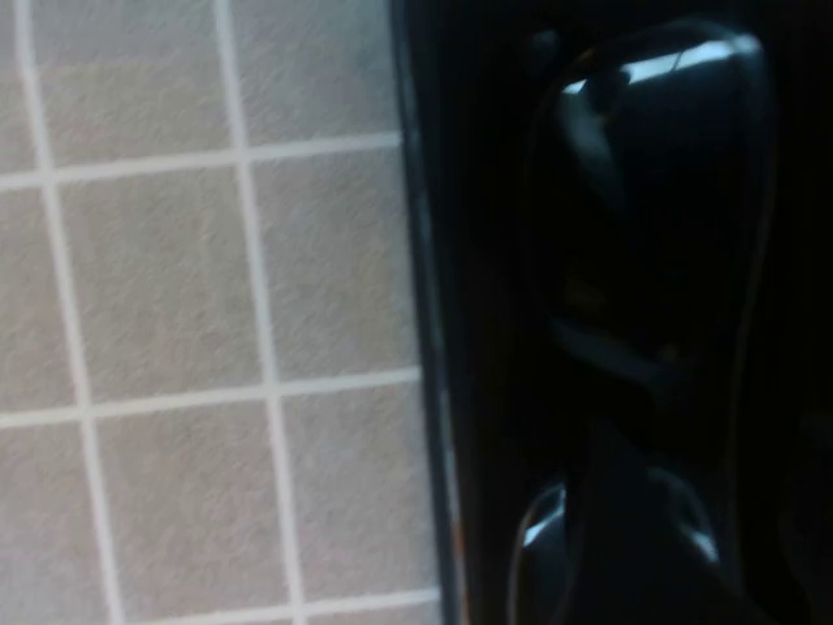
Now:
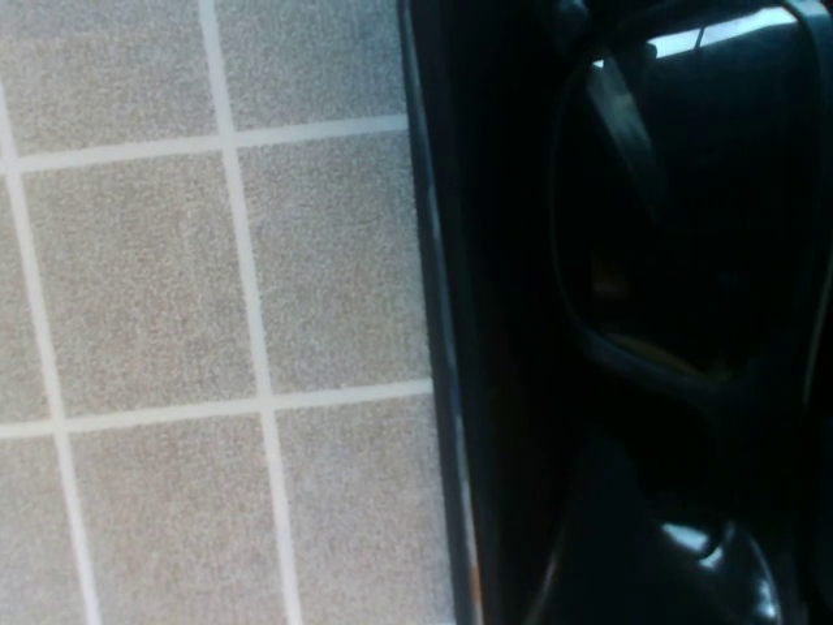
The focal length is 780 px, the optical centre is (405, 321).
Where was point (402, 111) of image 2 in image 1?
[396, 129]
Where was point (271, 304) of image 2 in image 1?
[277, 301]
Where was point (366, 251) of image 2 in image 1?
[362, 254]
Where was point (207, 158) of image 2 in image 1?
[223, 171]
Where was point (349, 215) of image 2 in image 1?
[348, 222]
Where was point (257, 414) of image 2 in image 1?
[263, 400]
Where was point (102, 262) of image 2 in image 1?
[127, 263]
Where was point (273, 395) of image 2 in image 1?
[279, 382]
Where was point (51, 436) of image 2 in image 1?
[77, 422]
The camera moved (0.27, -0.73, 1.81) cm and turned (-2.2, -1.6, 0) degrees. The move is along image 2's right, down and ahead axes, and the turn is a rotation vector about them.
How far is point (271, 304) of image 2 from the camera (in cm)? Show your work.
Match in image 1: (277, 301)
Lens distortion: small
Corrected for the turn = (277, 301) rotated by (2.2, 1.6, 0) degrees = (299, 271)
Shift in y = 271 - 304 = -33 px
Pixels from centre = 271 - 321 = -50 px
Depth = (focal length * move down - pixels from centre * move ahead) / shift = (780 * (-0.73) - (-50) * 1.81) / (-33) = (-569.4 - (-90.5)) / (-33) = -478.9 / (-33) = 14.5 cm
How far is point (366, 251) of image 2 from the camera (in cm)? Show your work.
Match in image 1: (362, 254)
Lens distortion: small
Corrected for the turn = (362, 254) rotated by (2.2, 1.6, 0) degrees = (384, 224)
Shift in y = 224 - 251 = -27 px
Pixels from centre = 224 - 321 = -97 px
Depth = (focal length * move down - pixels from centre * move ahead) / shift = (780 * (-0.73) - (-97) * 1.81) / (-27) = (-569.4 - (-175.57)) / (-27) = -393.83 / (-27) = 14.6 cm
